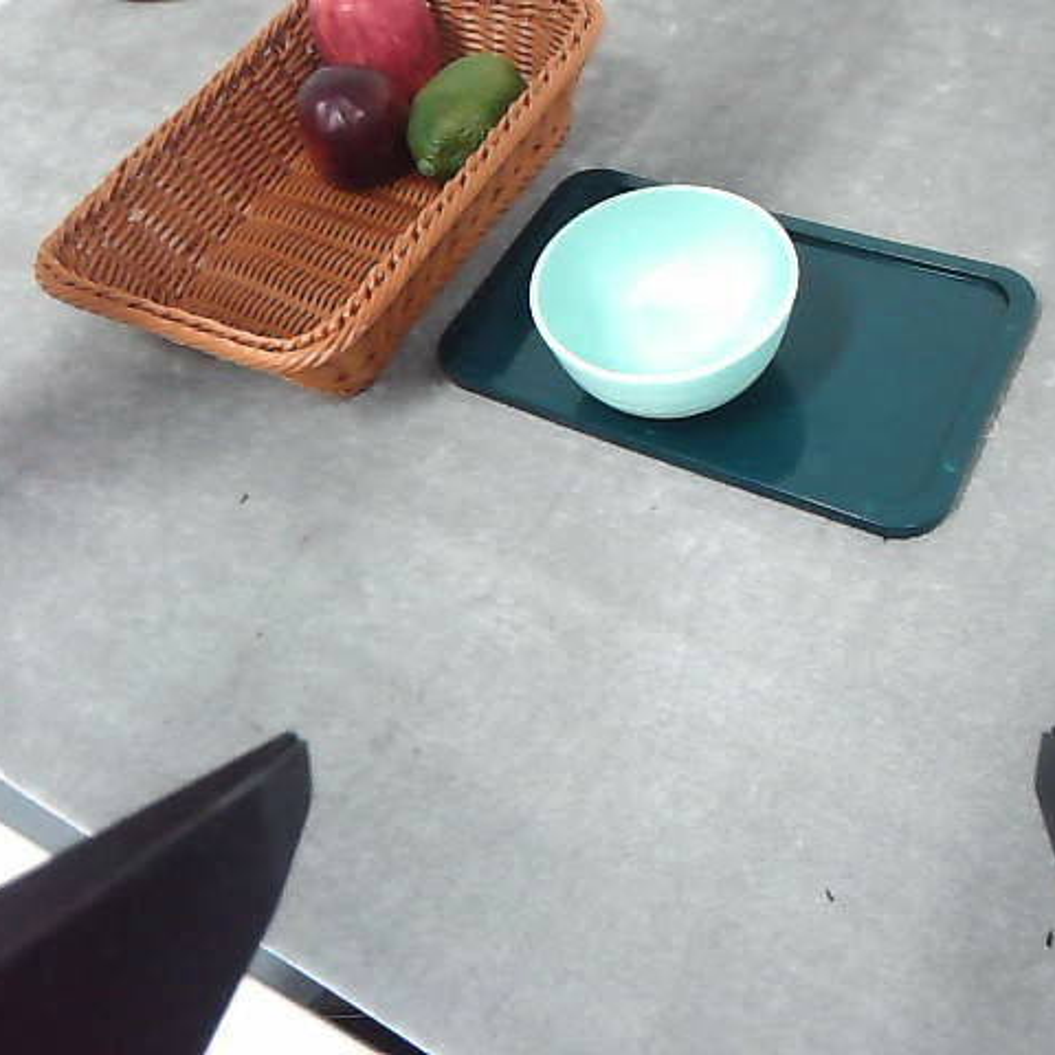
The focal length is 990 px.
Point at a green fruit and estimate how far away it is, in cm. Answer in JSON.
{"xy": [471, 93], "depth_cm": 51.8}
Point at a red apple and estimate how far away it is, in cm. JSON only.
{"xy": [354, 110], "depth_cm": 52.1}
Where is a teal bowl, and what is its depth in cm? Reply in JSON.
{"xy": [662, 295], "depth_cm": 48.8}
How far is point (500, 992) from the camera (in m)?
0.35
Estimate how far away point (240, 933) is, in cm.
10.7
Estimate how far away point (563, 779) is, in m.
0.38
